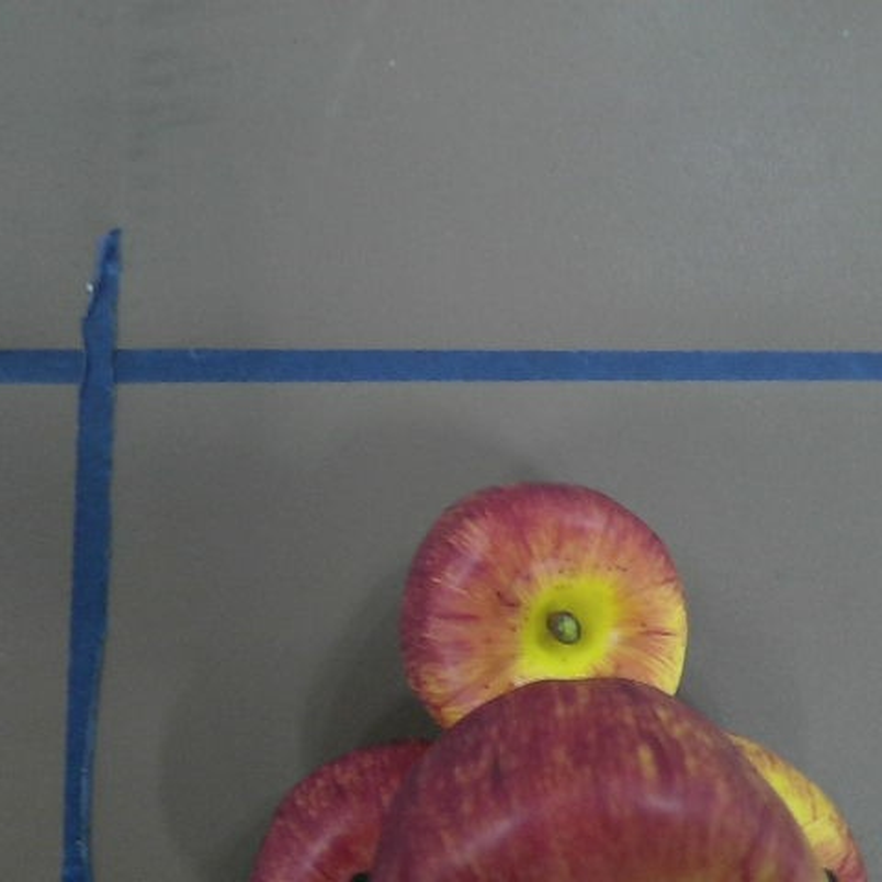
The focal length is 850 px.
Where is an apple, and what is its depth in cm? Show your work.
Location: (535, 579)
Endpoints: (401, 615), (677, 576)
Size in the image = sqrt((677 - 401)**2 + (615 - 576)**2) = 279 px
Physical size ~ 6.8 cm
Depth = focal length * physical size / size in the image = 850 * 6.8 / 279 = 20.7 cm
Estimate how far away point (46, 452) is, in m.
0.235
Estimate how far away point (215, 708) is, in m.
0.235
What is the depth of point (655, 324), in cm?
26.7
